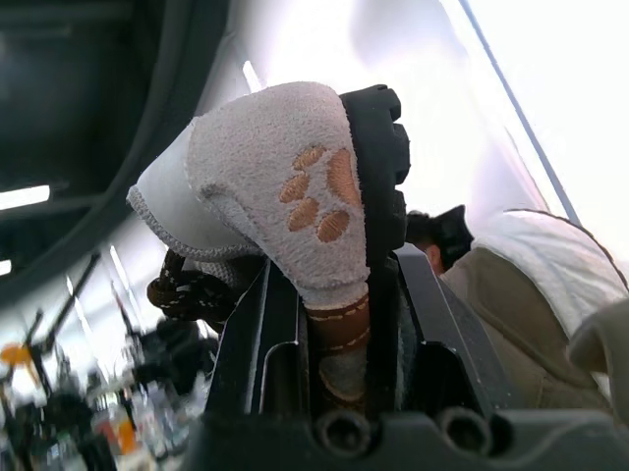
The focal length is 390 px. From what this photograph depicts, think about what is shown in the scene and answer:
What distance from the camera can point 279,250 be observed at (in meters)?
0.064

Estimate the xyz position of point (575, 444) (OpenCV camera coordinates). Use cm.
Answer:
(3.0, 2.4, 4.4)

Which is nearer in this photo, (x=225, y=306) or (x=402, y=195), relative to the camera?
(x=402, y=195)

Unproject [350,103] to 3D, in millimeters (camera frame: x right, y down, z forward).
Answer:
(7, -25, 72)

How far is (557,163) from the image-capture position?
109.1 cm

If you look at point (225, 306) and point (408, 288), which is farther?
point (225, 306)

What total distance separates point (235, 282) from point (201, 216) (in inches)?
1.00

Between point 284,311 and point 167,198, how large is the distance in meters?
0.033

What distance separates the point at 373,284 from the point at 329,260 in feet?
0.043

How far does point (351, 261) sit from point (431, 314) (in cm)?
1.6

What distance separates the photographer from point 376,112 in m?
0.072

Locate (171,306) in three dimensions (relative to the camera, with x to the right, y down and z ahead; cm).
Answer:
(-3.6, 1.8, 9.6)

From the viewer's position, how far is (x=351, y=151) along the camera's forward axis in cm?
6.6

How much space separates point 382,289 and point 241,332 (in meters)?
0.028

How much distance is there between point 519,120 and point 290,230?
136.2 cm

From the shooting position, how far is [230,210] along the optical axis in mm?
66

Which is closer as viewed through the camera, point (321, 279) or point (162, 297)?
point (321, 279)

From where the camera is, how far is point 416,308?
0.211 ft

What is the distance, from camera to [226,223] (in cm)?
7.0

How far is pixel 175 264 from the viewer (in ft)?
0.304

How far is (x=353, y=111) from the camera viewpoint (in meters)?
0.071
